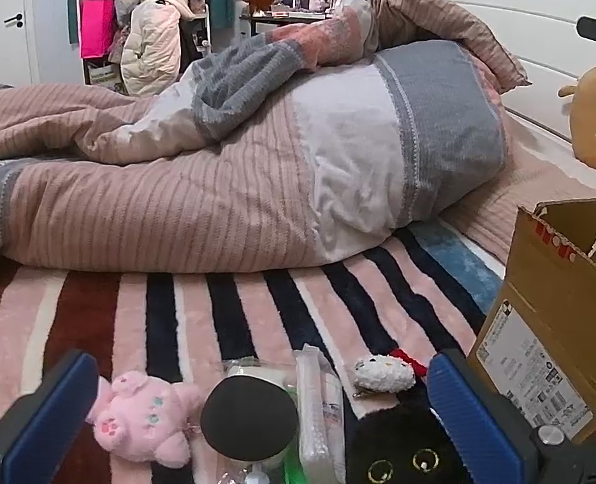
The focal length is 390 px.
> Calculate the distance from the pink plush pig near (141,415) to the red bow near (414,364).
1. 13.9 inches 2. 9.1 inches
2.
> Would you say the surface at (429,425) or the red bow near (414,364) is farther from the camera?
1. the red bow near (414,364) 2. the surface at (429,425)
1.
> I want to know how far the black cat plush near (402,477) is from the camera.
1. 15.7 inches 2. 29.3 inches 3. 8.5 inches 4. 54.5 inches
3.
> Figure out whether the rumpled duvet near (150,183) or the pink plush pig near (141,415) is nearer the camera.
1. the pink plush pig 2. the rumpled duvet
1.
